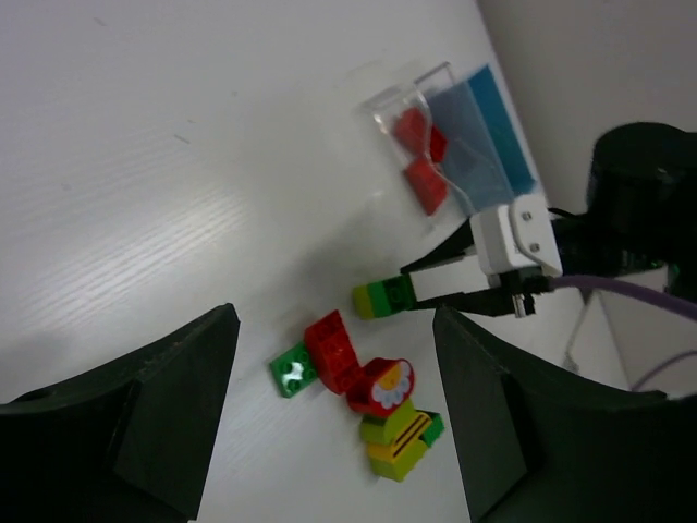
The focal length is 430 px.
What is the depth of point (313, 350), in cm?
34.7
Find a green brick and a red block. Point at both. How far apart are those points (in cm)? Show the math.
Green brick: pixel (294, 371), depth ≈ 34.1 cm
Red block: pixel (328, 342), depth ≈ 34.3 cm
Gap in the image plane ≈ 3.5 cm
Depth gap = 34.3 - 34.1 = 0.2 cm
Distance = sqrt(gap in the image plane^2 + depth gap^2) = sqrt(3.5^2 + 0.2^2) = 3.5 cm
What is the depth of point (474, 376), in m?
0.100
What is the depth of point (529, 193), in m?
0.545
